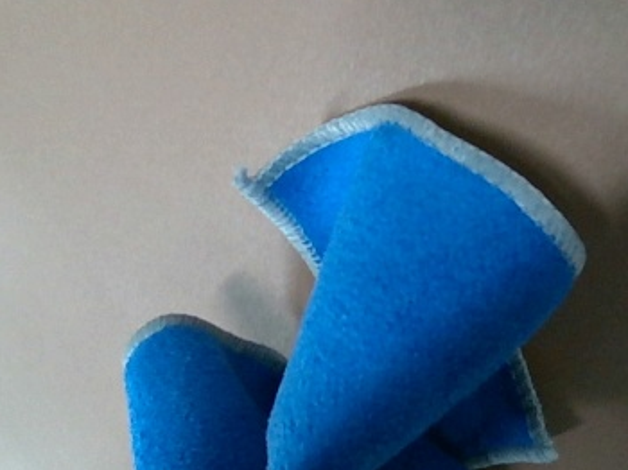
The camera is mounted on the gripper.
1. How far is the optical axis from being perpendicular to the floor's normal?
42°
